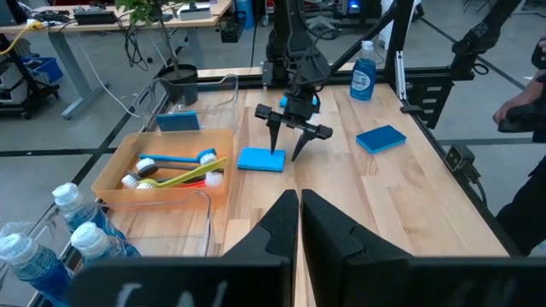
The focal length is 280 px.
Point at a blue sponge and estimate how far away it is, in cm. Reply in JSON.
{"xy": [257, 158], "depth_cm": 63.7}
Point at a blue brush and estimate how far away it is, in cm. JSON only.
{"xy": [206, 157], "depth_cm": 61.9}
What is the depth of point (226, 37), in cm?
221.5
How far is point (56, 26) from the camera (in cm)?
199.5
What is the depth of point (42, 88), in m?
2.670
